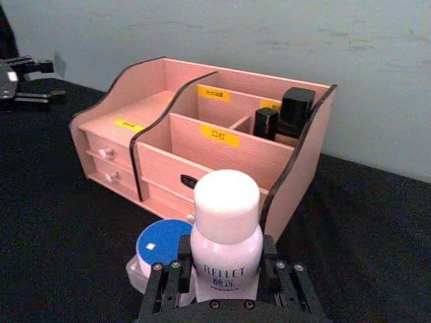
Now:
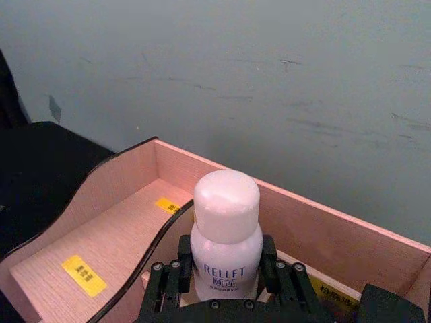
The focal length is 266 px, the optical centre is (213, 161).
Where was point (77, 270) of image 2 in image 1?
[124, 123]
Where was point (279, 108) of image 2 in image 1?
[249, 34]
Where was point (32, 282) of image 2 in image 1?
[97, 128]
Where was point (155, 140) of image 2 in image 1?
[164, 58]
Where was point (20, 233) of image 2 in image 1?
[58, 139]
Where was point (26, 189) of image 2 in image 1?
[51, 117]
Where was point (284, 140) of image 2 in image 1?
[254, 59]
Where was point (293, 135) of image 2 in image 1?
[260, 53]
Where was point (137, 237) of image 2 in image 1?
[158, 112]
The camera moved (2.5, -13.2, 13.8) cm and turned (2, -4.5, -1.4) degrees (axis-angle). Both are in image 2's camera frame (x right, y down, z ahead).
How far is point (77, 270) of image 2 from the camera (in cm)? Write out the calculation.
Same point in image 1: (124, 123)
Lens distortion: small
Corrected for the turn = (124, 123) rotated by (-2, 4.5, 1.4) degrees = (148, 131)
Shift in y = 131 − 270 = -139 px
Pixels from centre = 131 − 161 = -30 px
Depth = (focal length × move down − pixels from centre × move ahead) ÷ shift = (266 × (-13.2) − (-30) × 13.8) ÷ (-139) = (-3511.2 − (-414)) ÷ (-139) = -3097.2 ÷ (-139) = 22.3 cm
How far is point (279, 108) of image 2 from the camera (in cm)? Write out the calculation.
Same point in image 1: (249, 34)
Lens distortion: small
Corrected for the turn = (249, 34) rotated by (-2, 4.5, 1.4) degrees = (273, 45)
Shift in y = 45 − 108 = -63 px
Pixels from centre = 45 − 161 = -116 px
Depth = (focal length × move down − pixels from centre × move ahead) ÷ shift = (266 × (-13.2) − (-116) × 13.8) ÷ (-63) = (-3511.2 − (-1600.8)) ÷ (-63) = -1910.4 ÷ (-63) = 30.3 cm
